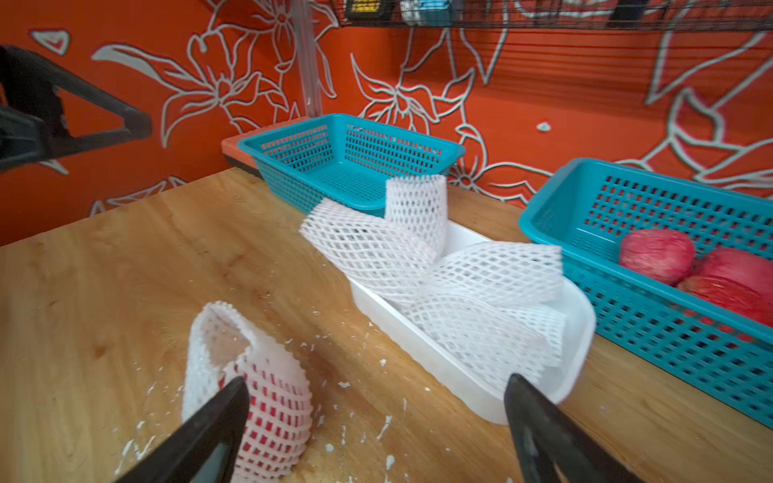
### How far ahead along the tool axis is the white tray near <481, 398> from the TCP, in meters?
0.078 meters

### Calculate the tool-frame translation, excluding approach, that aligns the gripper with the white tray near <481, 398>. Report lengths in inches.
right 3.2 inches, down 4.6 inches

